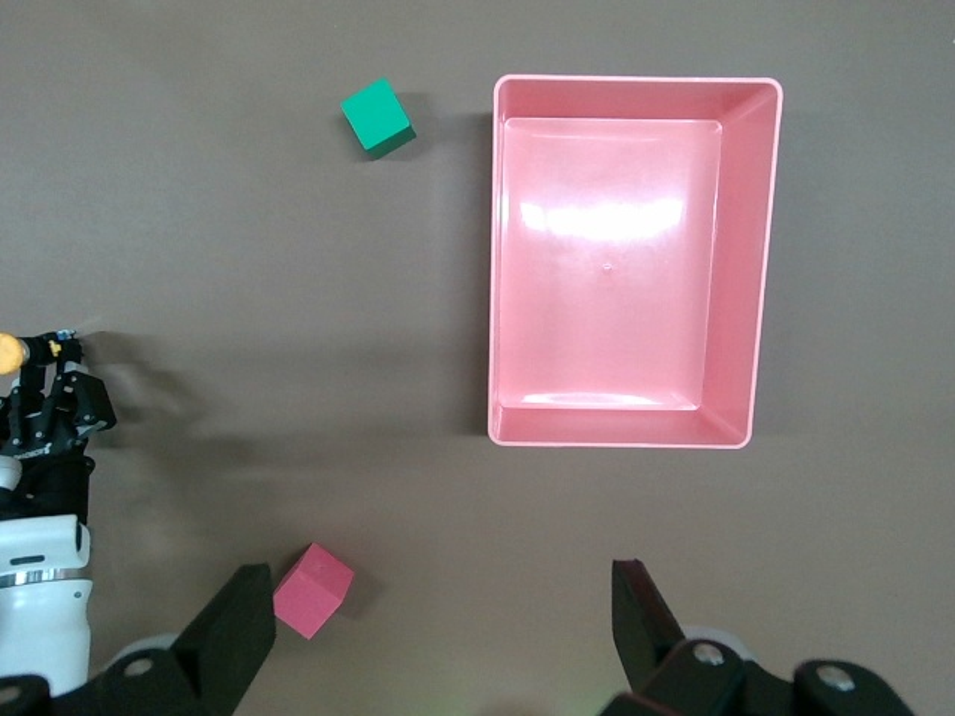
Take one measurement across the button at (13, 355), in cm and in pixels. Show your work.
Actual size: about 3.3 cm
Endpoints: (13, 336), (13, 373)
Size in pixels = 373 - 336 = 37 px
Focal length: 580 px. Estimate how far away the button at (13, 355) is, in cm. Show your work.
Depth = focal length * actual size / size in pixels = 580 * 3.3 / 37 = 51.7 cm
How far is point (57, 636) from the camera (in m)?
0.457
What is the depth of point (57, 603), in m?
0.459
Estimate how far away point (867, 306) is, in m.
0.601
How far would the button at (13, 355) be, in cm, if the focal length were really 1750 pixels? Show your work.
Depth = focal length * actual size / size in pixels = 1750 * 3.3 / 37 = 156.1 cm
